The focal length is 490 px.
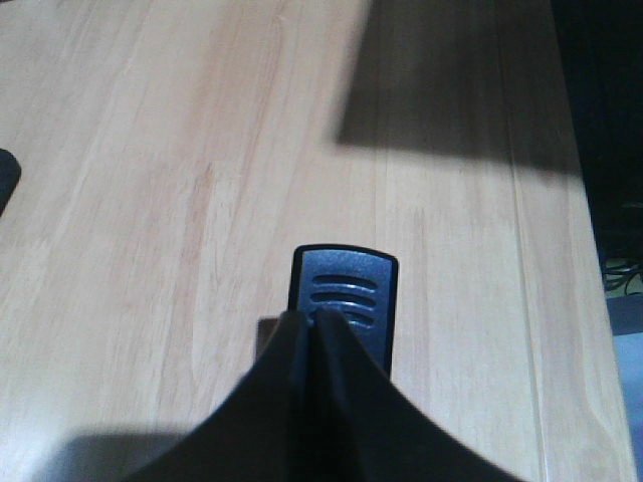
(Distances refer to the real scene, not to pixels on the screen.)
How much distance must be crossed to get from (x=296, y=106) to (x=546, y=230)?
147 mm

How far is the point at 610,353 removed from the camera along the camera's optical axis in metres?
0.23

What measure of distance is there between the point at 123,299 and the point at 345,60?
186 mm

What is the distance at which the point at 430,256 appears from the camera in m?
0.24

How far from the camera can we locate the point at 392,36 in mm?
317

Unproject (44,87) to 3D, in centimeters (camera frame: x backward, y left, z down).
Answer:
(-27.7, 14.2, -7.3)

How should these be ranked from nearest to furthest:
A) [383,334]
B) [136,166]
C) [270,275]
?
[383,334], [270,275], [136,166]

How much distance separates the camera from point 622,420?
215 mm

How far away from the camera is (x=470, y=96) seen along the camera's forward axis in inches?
11.68

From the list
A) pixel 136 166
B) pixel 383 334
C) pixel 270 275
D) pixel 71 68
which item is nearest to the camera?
pixel 383 334

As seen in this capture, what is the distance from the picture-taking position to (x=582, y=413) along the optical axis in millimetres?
215

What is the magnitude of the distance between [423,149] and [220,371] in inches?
6.17

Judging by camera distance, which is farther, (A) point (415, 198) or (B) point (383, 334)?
(A) point (415, 198)

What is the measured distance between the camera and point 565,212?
0.865ft

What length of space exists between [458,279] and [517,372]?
4.7 centimetres

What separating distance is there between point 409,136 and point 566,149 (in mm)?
90

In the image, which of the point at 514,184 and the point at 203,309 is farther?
the point at 514,184

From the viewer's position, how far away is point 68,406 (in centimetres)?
20.4

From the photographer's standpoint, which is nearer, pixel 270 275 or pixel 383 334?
pixel 383 334

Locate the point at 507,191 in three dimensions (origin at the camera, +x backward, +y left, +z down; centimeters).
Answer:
(-26.6, -10.7, -1.6)

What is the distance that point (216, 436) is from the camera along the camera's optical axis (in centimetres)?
6.9

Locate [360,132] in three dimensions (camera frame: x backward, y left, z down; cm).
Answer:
(-27.7, -3.0, -4.9)

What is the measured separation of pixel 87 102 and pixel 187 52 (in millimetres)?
64
